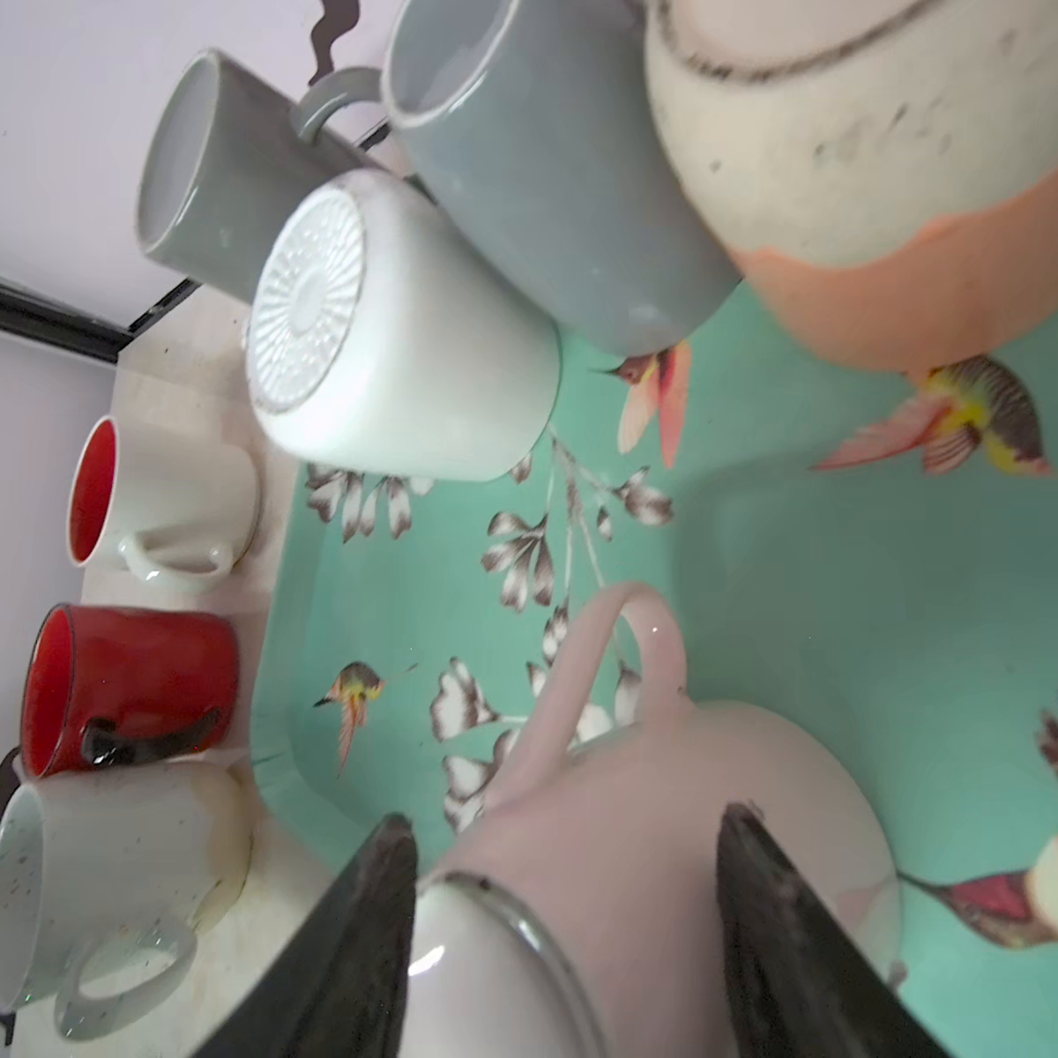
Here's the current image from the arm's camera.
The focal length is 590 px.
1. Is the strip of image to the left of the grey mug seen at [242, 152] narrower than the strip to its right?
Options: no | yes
yes
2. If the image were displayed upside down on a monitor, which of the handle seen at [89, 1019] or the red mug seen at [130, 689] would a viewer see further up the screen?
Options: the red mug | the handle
the handle
